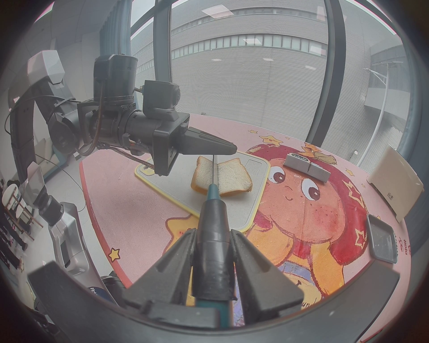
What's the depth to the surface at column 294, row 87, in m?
0.567 m
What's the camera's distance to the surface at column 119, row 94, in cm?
9.7 cm
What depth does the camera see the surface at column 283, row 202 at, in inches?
7.0 in
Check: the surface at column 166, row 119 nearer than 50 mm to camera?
no
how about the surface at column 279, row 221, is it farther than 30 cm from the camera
no
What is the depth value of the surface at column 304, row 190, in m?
0.196 m
